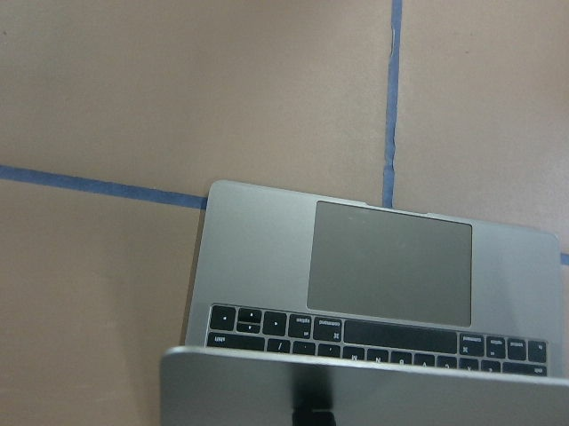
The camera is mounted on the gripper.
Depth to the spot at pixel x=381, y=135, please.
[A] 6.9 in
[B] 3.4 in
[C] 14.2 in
C

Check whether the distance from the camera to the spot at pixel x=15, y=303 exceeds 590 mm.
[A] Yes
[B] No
B

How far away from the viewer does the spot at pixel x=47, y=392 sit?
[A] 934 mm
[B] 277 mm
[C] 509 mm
B

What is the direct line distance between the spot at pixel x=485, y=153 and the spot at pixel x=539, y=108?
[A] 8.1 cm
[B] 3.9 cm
A

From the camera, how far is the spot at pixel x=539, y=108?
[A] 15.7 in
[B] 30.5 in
A

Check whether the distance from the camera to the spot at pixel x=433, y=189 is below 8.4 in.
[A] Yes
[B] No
B

